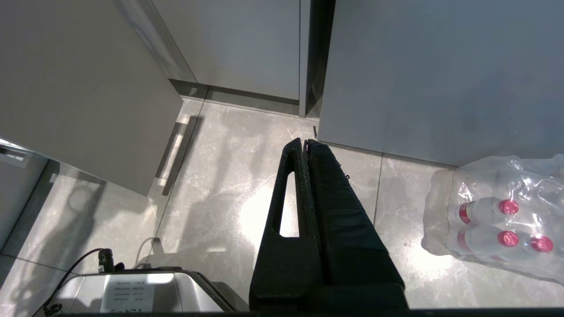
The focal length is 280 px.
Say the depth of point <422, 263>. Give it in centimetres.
Around 76.3 centimetres
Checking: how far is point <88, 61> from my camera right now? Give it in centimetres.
Around 52.0 centimetres
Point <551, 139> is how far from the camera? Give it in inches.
Around 23.1 inches
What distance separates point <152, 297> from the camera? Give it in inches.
Around 20.9 inches
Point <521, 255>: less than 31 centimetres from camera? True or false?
False
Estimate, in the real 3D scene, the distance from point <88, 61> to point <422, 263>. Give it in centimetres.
Around 91.1 centimetres
